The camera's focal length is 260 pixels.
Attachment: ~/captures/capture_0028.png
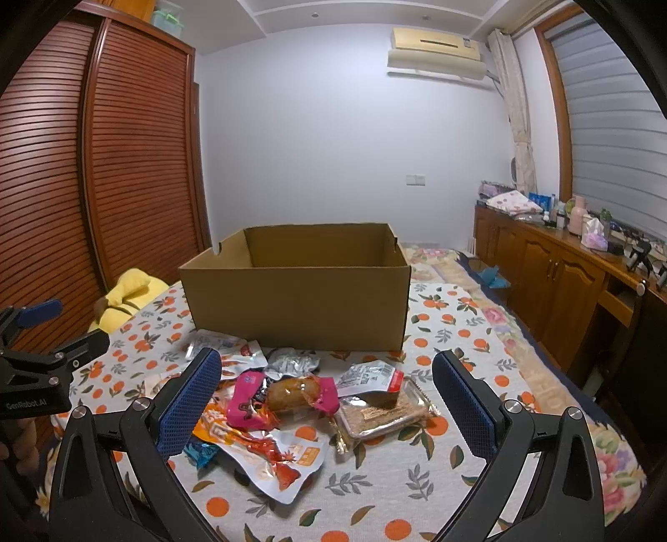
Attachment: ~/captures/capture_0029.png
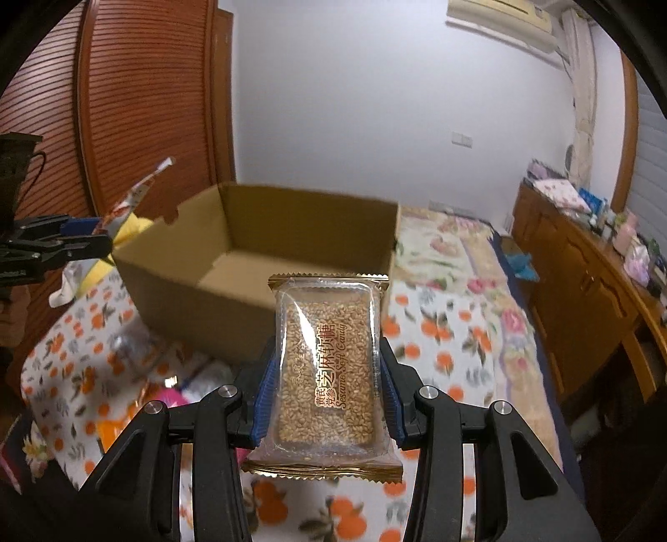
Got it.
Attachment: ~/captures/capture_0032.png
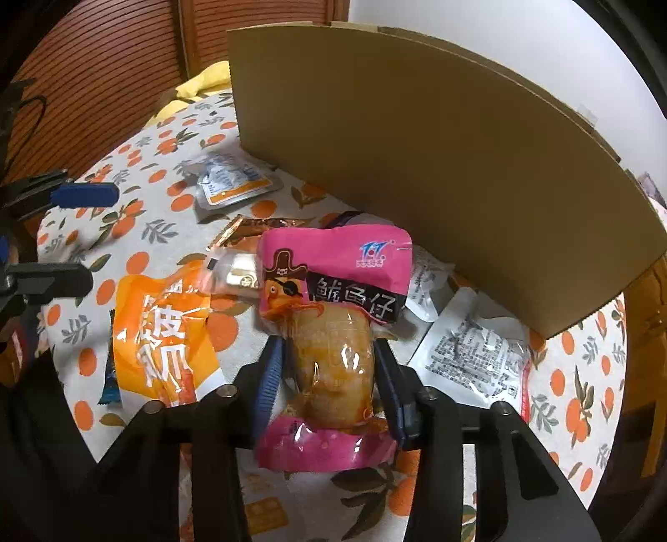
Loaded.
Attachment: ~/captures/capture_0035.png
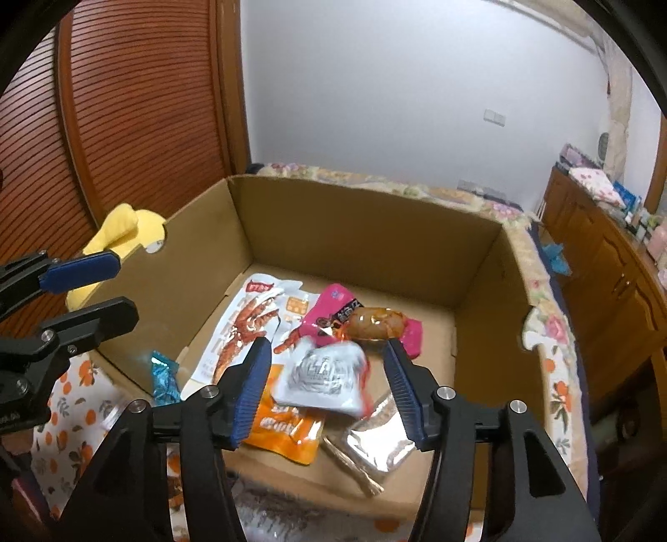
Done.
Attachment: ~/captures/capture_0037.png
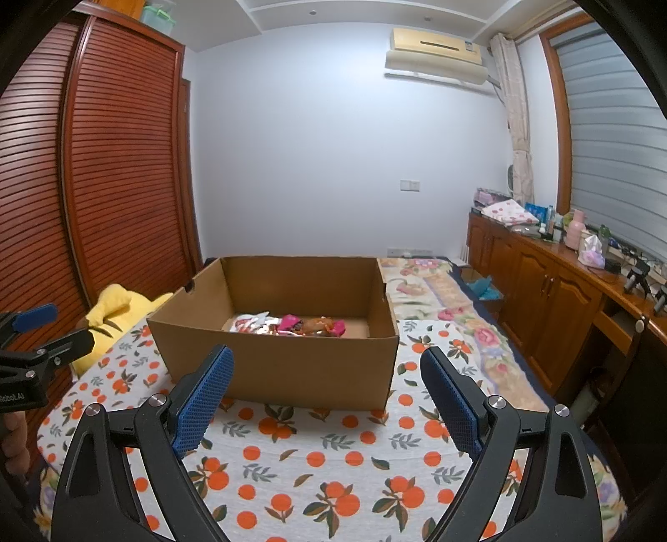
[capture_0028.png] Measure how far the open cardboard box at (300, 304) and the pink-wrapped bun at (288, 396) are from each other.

0.12 metres

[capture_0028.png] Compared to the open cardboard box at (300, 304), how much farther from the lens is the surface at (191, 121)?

0.79 metres

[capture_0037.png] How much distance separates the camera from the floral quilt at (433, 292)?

1.17 metres

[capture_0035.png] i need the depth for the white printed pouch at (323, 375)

0.19 metres

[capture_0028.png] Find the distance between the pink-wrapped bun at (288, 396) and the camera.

0.23 metres

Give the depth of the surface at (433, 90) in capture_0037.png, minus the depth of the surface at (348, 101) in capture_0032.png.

1.51 metres

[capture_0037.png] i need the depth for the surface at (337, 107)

1.77 metres

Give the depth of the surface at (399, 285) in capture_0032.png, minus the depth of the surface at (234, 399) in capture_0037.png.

-0.20 metres

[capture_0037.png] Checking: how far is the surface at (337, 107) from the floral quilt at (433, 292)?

1.63 metres

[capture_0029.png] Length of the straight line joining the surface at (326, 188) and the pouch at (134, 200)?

2.11 metres

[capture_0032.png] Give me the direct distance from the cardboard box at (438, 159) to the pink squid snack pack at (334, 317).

0.09 metres

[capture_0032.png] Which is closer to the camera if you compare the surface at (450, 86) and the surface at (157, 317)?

the surface at (450, 86)

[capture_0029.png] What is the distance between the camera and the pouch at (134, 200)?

0.16 metres

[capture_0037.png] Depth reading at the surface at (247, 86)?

1.71 metres

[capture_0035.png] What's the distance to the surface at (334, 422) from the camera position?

0.19 metres

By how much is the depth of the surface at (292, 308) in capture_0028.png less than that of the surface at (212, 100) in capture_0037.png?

1.44 metres

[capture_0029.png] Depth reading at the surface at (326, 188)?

2.14 metres

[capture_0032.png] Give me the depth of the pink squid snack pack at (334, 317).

0.10 metres

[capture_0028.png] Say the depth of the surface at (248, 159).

2.07 metres

